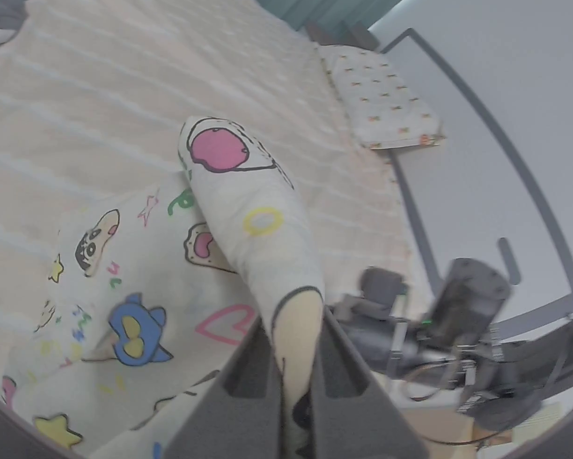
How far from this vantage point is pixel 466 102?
29.18 inches

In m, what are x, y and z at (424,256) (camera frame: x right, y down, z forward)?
(0.490, 0.112, 0.808)

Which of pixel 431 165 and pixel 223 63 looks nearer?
pixel 223 63

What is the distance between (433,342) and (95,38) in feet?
2.102

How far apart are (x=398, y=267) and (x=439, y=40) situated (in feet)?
3.684

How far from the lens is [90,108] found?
251 mm

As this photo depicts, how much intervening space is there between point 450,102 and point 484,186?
0.401 meters

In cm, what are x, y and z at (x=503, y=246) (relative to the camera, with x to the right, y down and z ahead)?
(68.4, 8.9, 61.8)

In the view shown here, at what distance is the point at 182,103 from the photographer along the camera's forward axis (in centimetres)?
36.4

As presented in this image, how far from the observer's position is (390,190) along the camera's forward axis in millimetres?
818

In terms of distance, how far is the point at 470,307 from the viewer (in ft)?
0.524

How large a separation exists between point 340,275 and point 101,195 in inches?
16.47

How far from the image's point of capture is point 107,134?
0.866 ft

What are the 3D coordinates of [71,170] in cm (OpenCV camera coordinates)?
(-25.6, -5.6, 22.5)

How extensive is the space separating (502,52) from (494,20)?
212 millimetres

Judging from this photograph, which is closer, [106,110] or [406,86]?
[106,110]

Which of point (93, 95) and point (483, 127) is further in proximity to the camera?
point (483, 127)

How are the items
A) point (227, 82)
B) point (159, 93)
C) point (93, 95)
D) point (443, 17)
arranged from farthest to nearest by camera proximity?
point (443, 17) > point (227, 82) > point (159, 93) > point (93, 95)

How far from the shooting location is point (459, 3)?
717 mm

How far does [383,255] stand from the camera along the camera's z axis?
2.024 feet

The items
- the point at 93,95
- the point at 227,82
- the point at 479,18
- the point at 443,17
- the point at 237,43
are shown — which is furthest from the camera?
the point at 443,17

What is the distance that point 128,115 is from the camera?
291 millimetres

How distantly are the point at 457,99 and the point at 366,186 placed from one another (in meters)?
0.615
